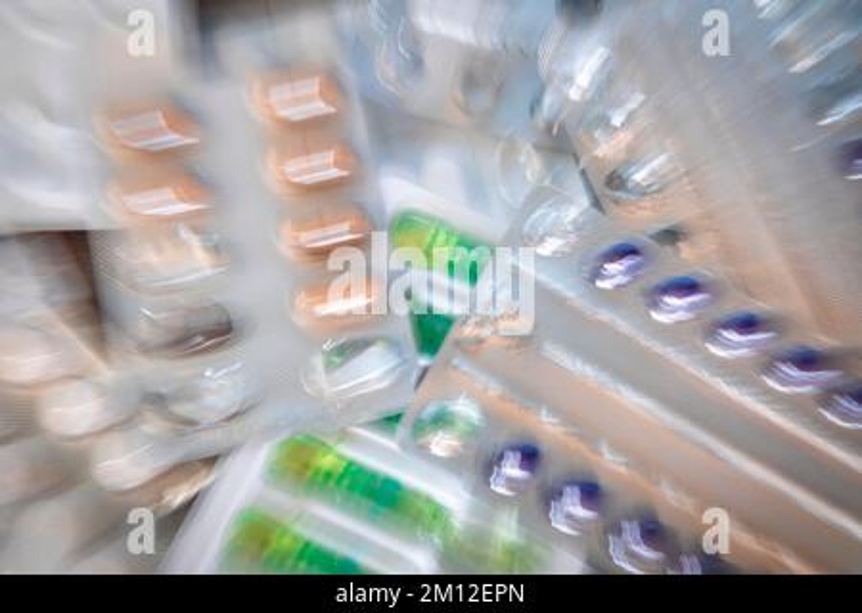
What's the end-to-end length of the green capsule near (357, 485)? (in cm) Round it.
2

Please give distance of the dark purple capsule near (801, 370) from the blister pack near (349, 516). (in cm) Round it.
5

